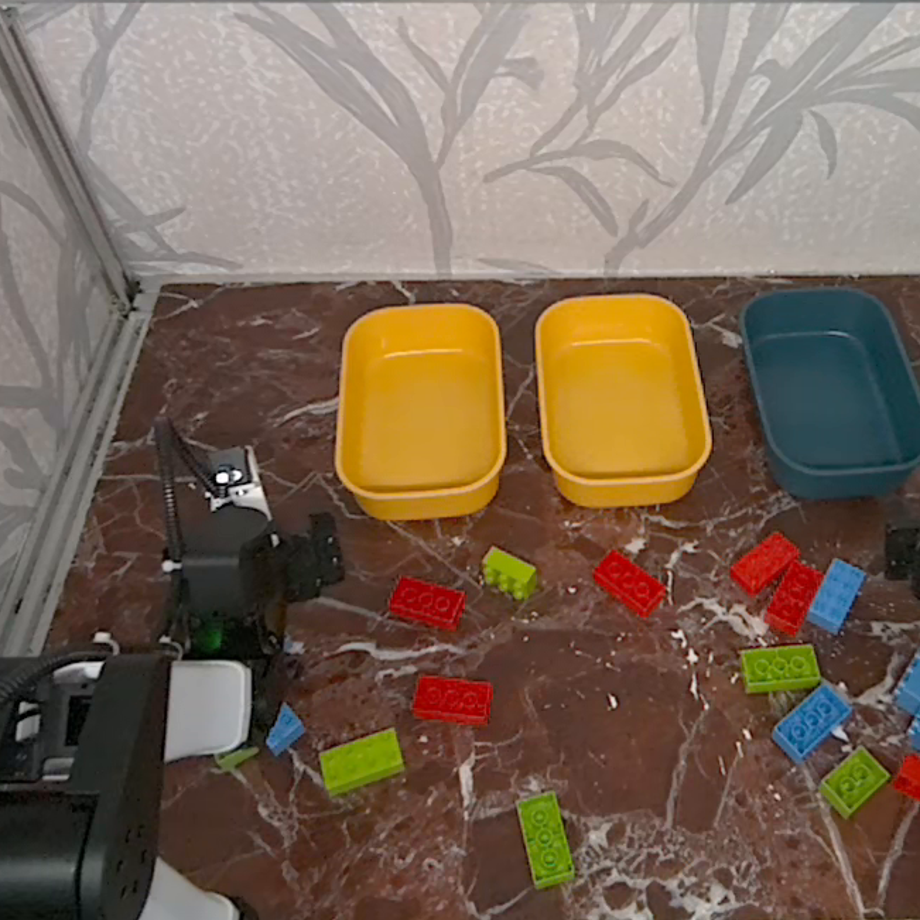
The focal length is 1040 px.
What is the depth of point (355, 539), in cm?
101.9
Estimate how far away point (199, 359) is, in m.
1.164
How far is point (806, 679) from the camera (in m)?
0.910
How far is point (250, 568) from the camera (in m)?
0.744
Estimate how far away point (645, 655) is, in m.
0.935
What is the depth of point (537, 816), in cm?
82.8
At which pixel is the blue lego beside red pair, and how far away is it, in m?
(844, 581), 0.964 m
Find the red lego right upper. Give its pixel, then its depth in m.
(758, 567), 0.978 m
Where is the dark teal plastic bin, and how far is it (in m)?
(837, 396), 1.146 m
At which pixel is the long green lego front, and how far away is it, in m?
(547, 837), 0.818 m
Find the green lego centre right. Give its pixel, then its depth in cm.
(766, 671), 90.9 cm
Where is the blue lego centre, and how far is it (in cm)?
(813, 720), 88.3 cm
